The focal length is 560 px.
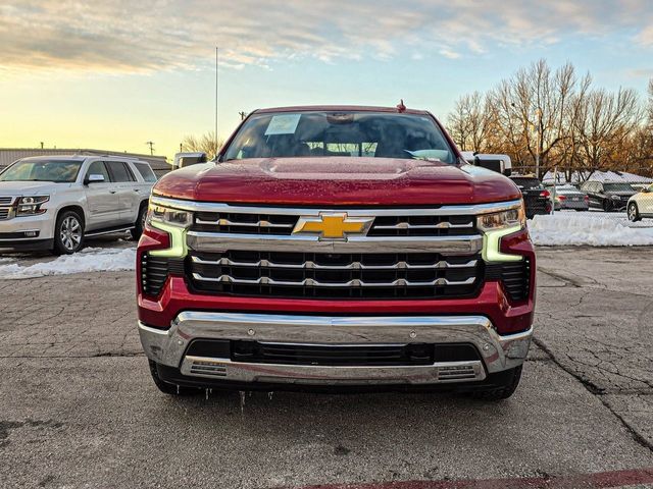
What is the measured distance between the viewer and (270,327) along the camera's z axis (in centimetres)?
258

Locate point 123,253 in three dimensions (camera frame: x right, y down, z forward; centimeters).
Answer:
(-342, 15, 950)

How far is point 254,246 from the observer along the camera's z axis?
265 cm

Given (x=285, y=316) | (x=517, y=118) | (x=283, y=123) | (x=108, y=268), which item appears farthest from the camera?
(x=517, y=118)

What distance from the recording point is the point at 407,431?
9.90ft

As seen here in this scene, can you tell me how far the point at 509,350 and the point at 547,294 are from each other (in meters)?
4.31

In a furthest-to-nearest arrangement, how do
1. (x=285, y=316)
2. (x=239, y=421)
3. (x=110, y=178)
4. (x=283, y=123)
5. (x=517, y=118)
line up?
(x=517, y=118)
(x=110, y=178)
(x=283, y=123)
(x=239, y=421)
(x=285, y=316)

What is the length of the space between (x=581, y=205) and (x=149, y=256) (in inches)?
1158

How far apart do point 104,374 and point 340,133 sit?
2.44 meters

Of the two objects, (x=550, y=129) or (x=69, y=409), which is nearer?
(x=69, y=409)

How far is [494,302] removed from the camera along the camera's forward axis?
8.76ft

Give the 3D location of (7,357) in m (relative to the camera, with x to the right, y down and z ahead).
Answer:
(-2.43, 0.86, 4.29)

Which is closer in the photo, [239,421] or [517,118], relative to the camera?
[239,421]

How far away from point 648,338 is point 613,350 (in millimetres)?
608

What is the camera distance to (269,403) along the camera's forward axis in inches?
132

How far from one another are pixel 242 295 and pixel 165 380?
646 millimetres

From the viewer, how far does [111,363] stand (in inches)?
162

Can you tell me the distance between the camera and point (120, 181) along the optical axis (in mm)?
12312

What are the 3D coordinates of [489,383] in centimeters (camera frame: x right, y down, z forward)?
(81, 69, 279)

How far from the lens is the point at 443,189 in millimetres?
2697

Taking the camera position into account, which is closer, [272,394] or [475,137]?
[272,394]

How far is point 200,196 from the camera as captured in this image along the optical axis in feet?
8.91

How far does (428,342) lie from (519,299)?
0.55 meters
